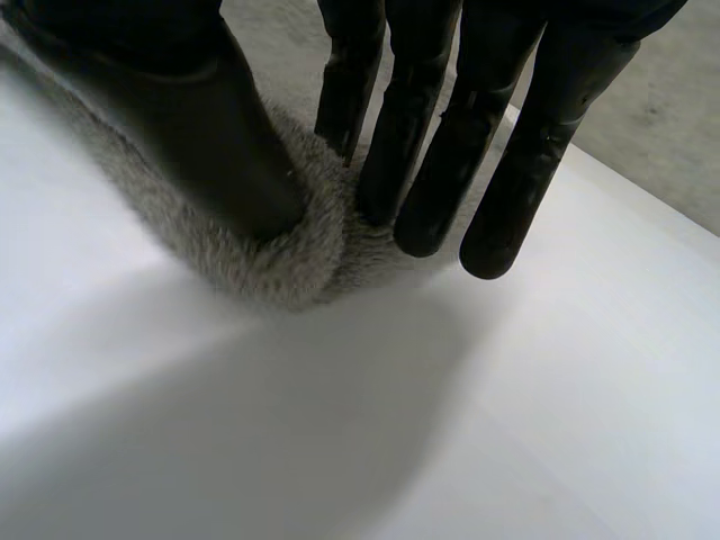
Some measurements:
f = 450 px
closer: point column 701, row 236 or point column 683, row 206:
point column 701, row 236
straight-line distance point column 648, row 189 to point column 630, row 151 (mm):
54
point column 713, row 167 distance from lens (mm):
514
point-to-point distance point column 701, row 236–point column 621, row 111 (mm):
197
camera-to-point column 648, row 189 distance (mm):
558
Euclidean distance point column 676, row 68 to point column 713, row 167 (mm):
123
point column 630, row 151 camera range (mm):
559
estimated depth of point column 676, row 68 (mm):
510
